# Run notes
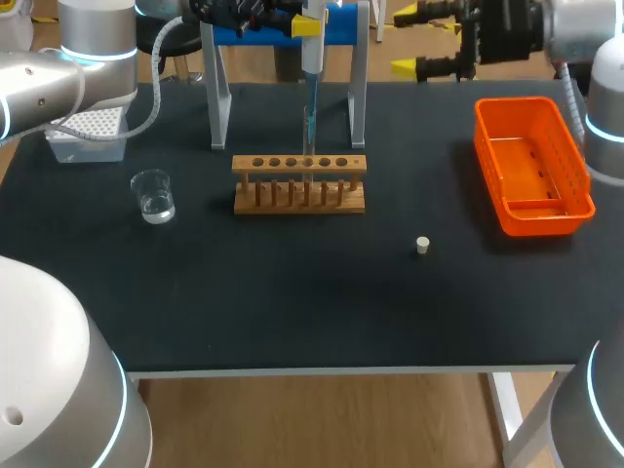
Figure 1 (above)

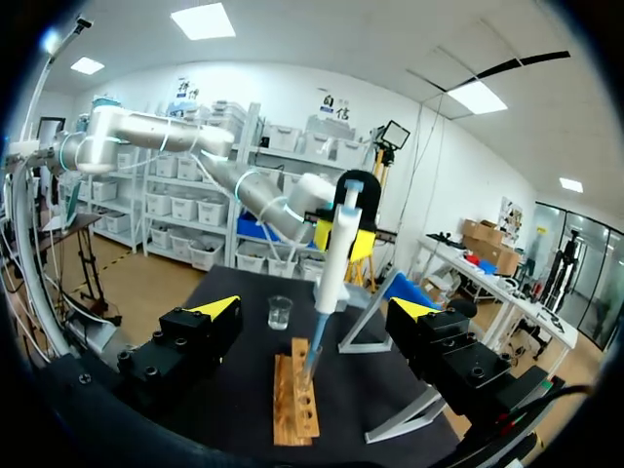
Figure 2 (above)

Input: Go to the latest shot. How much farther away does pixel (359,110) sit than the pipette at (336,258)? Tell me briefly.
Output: Looks like 6.7 feet.
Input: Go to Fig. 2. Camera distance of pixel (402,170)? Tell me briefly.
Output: Depth: 8.1 feet.
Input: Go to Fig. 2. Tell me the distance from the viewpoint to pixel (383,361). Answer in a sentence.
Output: It's 1.5 feet away.
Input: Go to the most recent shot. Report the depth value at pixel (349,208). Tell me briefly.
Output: Maybe 0.6 feet.
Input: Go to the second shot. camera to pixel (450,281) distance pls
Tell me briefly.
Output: 8.1 feet or so.
